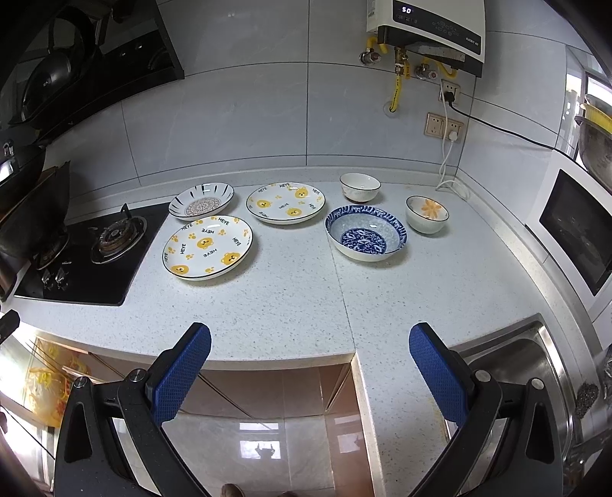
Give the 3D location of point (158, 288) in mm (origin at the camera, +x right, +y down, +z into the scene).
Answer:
(-318, 67, 428)

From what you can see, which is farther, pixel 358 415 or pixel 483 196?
pixel 483 196

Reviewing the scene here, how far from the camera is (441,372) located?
7.1 cm

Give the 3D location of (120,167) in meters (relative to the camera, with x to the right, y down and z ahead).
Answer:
(-0.696, -0.334, 0.616)

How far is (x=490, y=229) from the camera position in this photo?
24.33 inches

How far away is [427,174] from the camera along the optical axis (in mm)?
830

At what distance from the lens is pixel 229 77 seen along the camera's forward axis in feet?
1.699

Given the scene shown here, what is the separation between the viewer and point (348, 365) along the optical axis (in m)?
0.365

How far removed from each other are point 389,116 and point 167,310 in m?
0.864

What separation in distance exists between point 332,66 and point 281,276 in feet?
2.116

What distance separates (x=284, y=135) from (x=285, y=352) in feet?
2.111

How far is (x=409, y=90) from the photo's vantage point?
608mm

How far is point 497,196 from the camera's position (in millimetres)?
609

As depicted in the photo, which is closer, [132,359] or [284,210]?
[132,359]

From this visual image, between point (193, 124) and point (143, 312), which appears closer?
point (143, 312)

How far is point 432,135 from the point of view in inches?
29.04

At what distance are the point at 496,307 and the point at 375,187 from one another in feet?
1.647

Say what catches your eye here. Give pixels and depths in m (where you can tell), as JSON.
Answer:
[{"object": "hob", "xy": [77, 264]}, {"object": "big bowl", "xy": [365, 233], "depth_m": 0.563}, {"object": "speckled counter", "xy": [291, 306], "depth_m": 0.410}]
